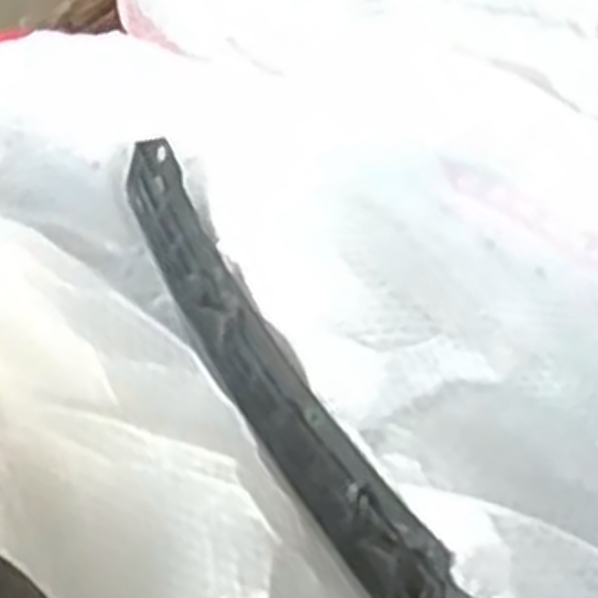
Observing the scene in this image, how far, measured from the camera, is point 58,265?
90.2cm

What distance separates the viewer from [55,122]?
100.0 centimetres

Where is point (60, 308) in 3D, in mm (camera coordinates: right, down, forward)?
(-168, 7, 871)

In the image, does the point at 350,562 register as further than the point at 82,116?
No

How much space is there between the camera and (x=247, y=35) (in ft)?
3.205

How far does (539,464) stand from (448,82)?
0.332m

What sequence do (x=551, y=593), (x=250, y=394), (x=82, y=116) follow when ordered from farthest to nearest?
(x=82, y=116) > (x=250, y=394) > (x=551, y=593)

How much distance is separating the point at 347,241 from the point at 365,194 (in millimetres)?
42

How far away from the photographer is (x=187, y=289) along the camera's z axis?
0.941 metres

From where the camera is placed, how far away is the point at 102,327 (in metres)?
0.879

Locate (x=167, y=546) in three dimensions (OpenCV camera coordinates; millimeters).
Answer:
(-84, 157, 790)

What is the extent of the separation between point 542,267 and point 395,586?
30.0 cm

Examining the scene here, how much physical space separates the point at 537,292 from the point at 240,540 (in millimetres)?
322

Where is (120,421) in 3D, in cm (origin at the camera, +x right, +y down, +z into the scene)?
(-12.0, 8.2, 83.4)

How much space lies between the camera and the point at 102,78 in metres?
0.979

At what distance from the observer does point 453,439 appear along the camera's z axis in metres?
0.860

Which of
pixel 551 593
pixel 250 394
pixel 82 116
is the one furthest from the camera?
pixel 82 116

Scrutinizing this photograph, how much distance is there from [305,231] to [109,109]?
192mm

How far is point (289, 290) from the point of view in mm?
936

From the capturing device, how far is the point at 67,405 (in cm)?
83.0

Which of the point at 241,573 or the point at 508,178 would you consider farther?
the point at 508,178

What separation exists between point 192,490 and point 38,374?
0.431ft
